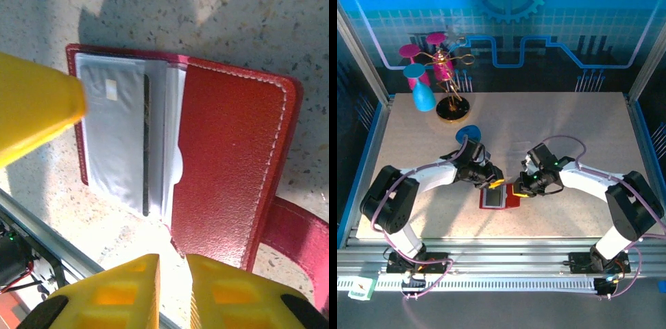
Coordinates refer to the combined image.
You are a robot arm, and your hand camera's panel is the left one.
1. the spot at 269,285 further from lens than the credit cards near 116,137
no
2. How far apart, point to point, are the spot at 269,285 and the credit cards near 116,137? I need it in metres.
0.12 metres
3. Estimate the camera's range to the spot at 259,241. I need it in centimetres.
12 centimetres
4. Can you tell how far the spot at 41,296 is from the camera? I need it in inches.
18 inches
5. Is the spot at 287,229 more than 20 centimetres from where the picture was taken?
no
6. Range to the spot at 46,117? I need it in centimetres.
8 centimetres
